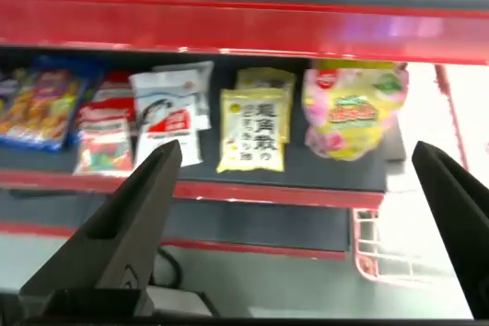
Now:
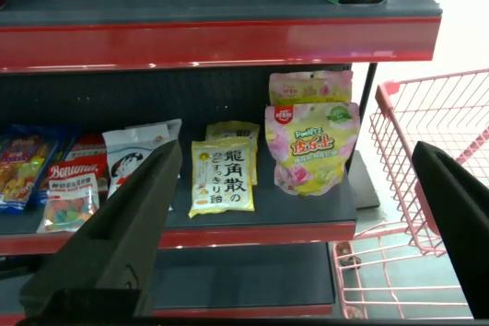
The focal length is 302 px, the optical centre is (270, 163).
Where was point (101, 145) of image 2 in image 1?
[131, 85]
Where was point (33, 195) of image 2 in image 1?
[68, 134]
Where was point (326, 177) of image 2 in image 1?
[361, 145]
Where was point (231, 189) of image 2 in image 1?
[261, 147]
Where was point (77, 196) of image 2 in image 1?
[110, 141]
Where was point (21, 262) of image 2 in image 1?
hidden
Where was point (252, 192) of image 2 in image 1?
[283, 152]
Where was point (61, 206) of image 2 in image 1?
[95, 149]
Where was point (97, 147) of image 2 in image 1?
[126, 87]
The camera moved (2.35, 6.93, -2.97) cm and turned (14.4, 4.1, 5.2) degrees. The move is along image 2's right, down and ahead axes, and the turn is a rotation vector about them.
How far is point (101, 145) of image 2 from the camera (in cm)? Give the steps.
Same point in image 1: (131, 85)
Lens distortion: small
Corrected for the turn = (131, 85) rotated by (-14.4, -4.1, -5.2) degrees = (105, 175)
Shift in y = 175 - 145 = 30 px
Pixels from centre = 175 - 163 = 12 px
Depth = (focal length * move down - pixels from centre * move ahead) / shift = (302 * 6.93 - 12 * (-2.97)) / 30 = (2092.86 - (-35.64)) / 30 = 2128.5 / 30 = 71.0 cm
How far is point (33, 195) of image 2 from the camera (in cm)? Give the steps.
Same point in image 1: (68, 134)
Lens distortion: small
Corrected for the turn = (68, 134) rotated by (-14.4, -4.1, -5.2) degrees = (33, 232)
Shift in y = 232 - 195 = 37 px
Pixels from centre = 232 - 163 = 69 px
Depth = (focal length * move down - pixels from centre * move ahead) / shift = (302 * 6.93 - 69 * (-2.97)) / 37 = (2092.86 - (-204.93)) / 37 = 2297.79 / 37 = 62.1 cm
